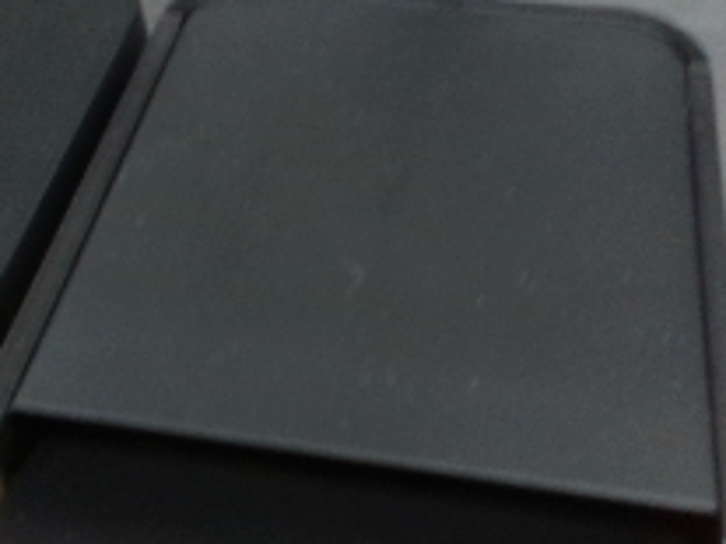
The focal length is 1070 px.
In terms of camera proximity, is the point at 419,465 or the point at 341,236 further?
the point at 341,236

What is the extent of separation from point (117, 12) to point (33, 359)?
9.4 centimetres

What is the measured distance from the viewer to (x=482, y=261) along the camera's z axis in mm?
191

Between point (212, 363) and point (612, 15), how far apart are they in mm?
124

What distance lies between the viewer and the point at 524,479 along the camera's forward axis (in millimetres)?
161

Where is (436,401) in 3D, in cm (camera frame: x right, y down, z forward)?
(1.2, 2.1, 17.1)

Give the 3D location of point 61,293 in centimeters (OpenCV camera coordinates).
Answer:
(-5.2, 0.4, 18.5)

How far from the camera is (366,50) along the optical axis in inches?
9.04

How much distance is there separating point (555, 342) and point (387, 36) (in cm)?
8.7

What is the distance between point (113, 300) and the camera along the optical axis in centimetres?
18.4

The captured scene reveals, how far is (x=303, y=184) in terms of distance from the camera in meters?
0.20

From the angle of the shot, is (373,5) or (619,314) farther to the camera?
(373,5)

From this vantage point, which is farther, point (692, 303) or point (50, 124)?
point (50, 124)

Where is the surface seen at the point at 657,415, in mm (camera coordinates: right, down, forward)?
(46, 22, 169)

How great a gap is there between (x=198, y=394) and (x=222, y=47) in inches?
3.55

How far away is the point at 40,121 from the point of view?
0.21 m

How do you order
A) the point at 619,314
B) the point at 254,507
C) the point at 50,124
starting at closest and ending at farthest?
the point at 254,507 < the point at 619,314 < the point at 50,124

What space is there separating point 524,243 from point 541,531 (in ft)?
0.18

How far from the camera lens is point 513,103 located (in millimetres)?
219

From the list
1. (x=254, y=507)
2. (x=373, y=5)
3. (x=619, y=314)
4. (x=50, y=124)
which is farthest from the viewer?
(x=373, y=5)

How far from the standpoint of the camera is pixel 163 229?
0.638 ft

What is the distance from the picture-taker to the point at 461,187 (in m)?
0.20

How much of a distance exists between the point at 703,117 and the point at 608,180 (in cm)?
2.8
